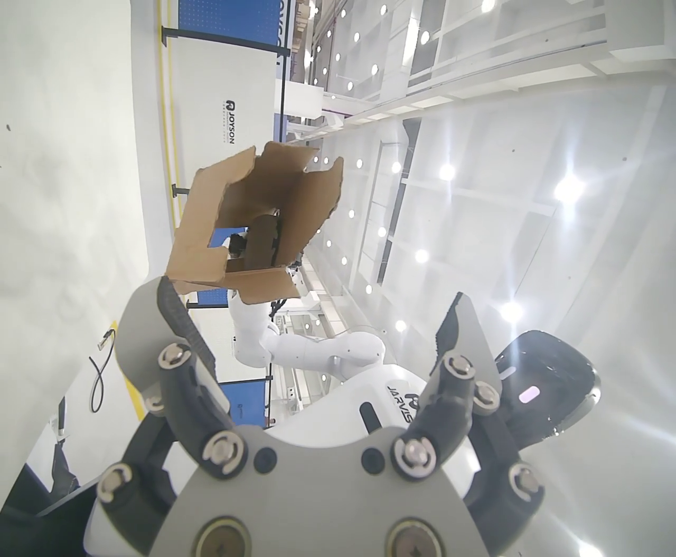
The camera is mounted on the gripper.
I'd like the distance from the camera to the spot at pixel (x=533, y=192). About 371.6 cm
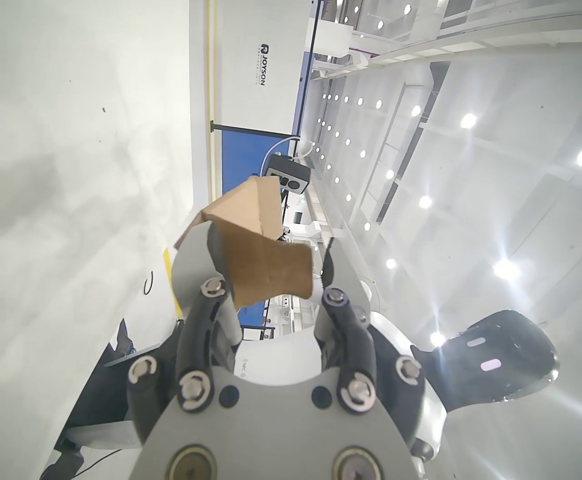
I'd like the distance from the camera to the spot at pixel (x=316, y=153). About 896.0 cm
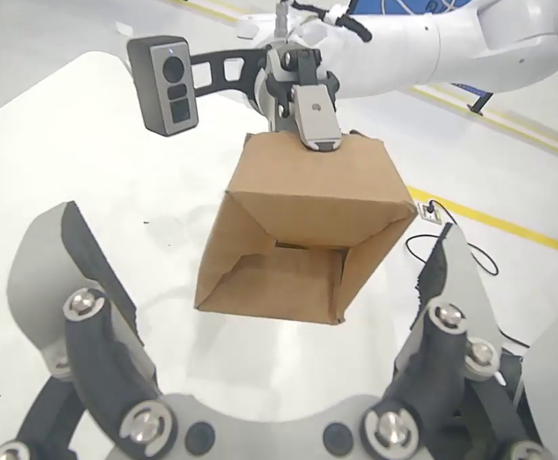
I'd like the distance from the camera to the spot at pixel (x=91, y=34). About 177.8 cm
